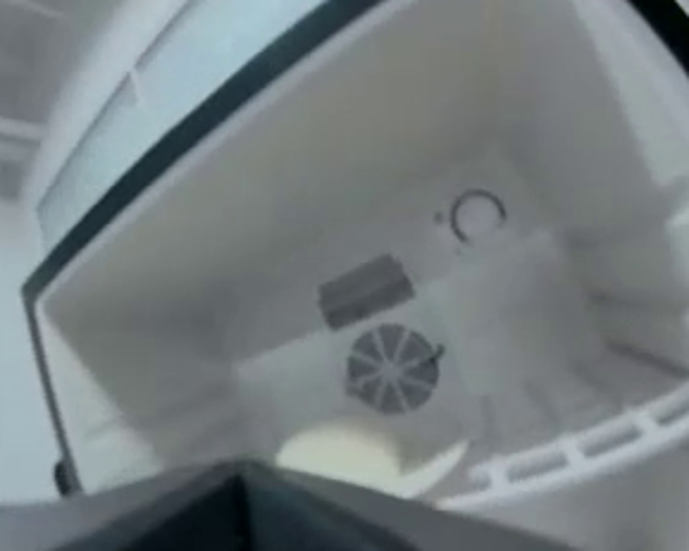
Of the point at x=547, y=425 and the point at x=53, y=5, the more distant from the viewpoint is the point at x=53, y=5.
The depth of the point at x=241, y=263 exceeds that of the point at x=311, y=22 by 0.174 m.
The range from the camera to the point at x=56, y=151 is 1.408 m.
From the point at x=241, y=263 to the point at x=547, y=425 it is 0.294 m.
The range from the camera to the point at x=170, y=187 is 0.163 m.
